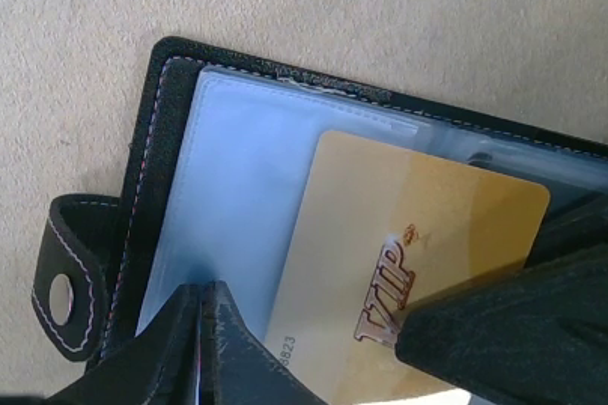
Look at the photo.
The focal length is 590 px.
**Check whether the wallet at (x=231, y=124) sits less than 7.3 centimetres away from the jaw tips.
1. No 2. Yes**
2

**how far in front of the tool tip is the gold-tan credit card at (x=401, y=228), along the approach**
0.3 inches

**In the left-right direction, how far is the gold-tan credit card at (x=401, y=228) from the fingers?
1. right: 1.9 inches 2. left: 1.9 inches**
1

